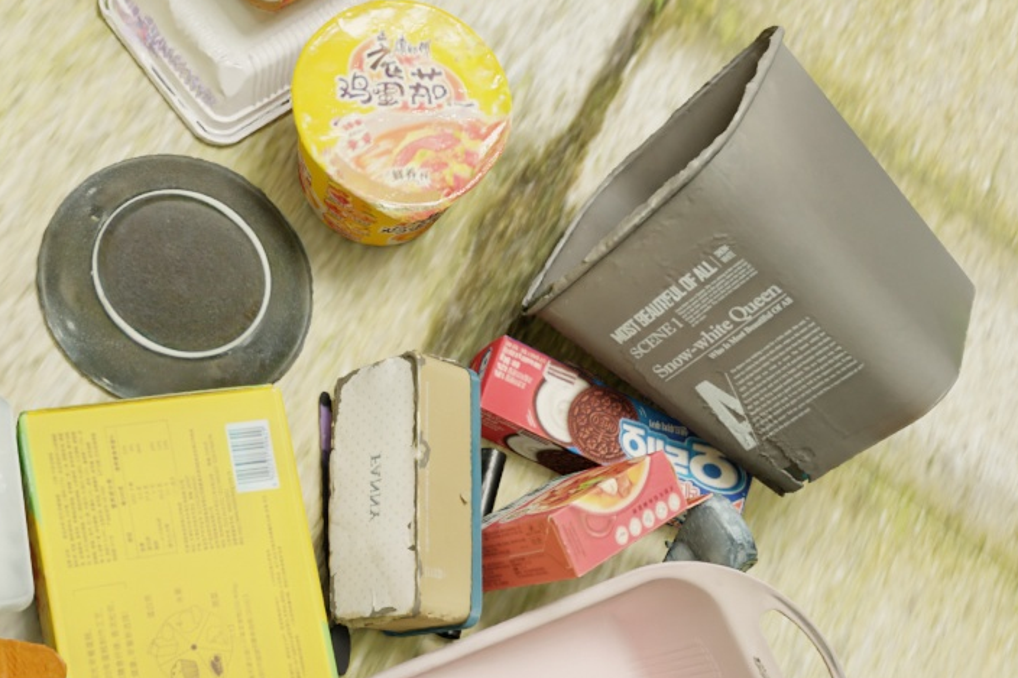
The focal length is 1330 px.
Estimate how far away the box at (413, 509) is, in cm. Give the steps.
Edge pixels: (407, 351), (406, 633)
Real size ≈ 17.6 cm
Size in pixels = √((407 − 406)² + (633 − 351)²) = 282 px
Depth = focal length × real size ÷ size in pixels = 1330 × 17.6 ÷ 282 = 83.0 cm
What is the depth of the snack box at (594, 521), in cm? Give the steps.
Edge pixels: (482, 588), (690, 484)
Real size ≈ 14.8 cm
Size in pixels = √((690 − 482)² + (588 − 484)²) = 233 px
Depth = focal length × real size ÷ size in pixels = 1330 × 14.8 ÷ 233 = 84.5 cm
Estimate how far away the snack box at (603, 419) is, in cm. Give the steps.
Edge pixels: (471, 369), (744, 504)
Real size ≈ 20.8 cm
Size in pixels = √((744 − 471)² + (504 − 369)²) = 305 px
Depth = focal length × real size ÷ size in pixels = 1330 × 20.8 ÷ 305 = 90.7 cm
